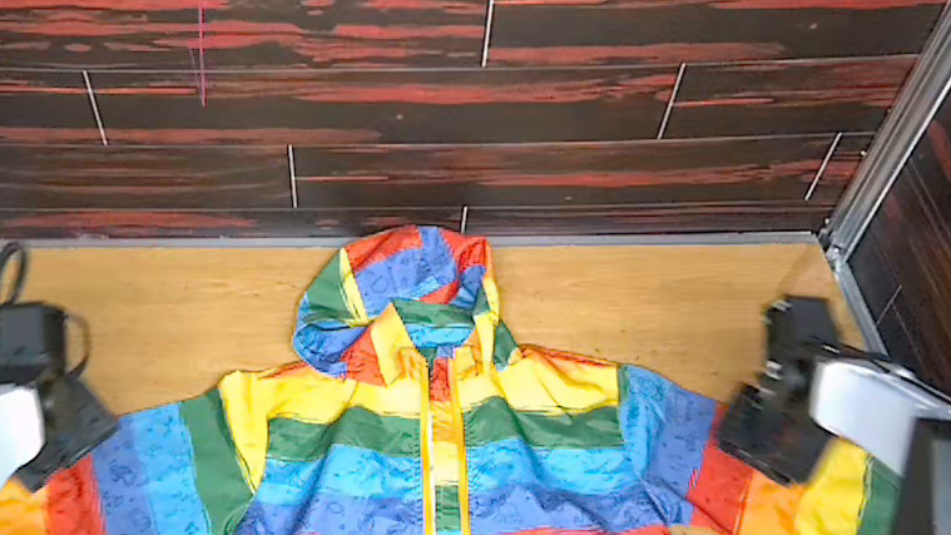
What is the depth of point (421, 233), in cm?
116.9
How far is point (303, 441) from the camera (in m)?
1.026
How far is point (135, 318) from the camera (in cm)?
117.9
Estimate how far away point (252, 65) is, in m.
1.035
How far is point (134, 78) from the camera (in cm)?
104.5
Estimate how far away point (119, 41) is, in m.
1.011
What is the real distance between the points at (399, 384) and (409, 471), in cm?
10.7
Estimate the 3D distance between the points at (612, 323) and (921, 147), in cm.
41.6
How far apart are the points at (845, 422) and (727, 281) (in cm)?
51.5
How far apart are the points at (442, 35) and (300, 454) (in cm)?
48.5
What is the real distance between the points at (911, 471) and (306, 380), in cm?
65.4
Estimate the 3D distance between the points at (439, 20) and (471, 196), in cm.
27.0
